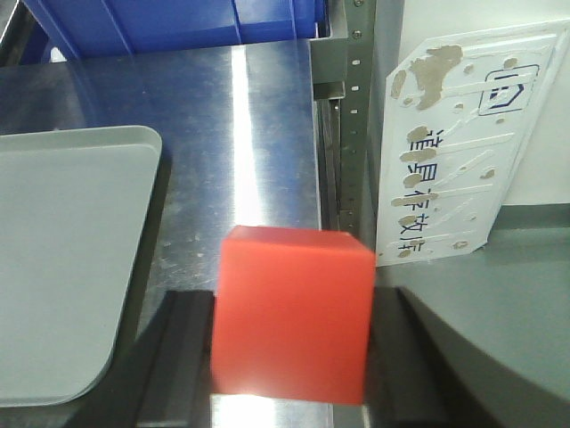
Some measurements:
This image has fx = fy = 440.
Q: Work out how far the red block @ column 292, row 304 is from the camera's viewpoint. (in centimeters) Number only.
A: 9.1
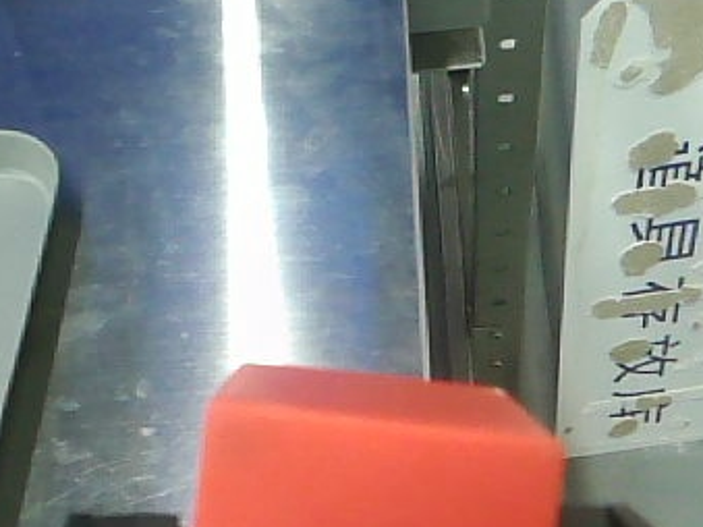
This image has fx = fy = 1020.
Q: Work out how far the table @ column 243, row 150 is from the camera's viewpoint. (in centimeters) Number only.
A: 41.6
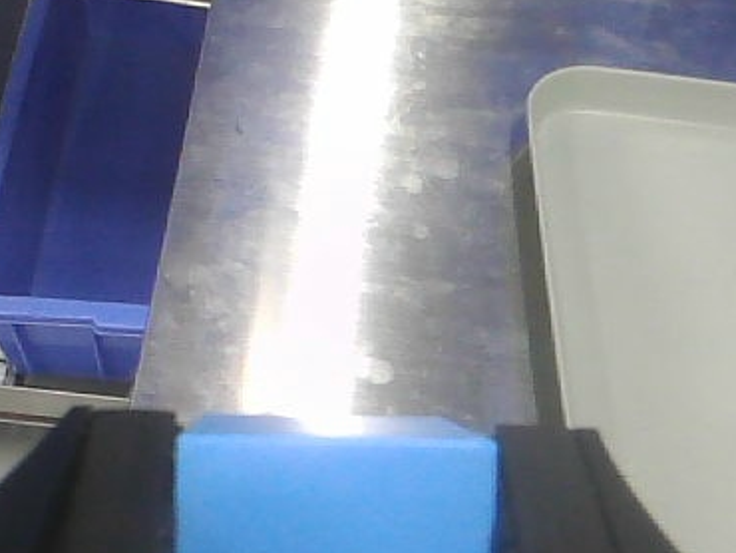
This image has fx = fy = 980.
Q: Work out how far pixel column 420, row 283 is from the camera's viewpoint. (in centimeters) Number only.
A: 33.6
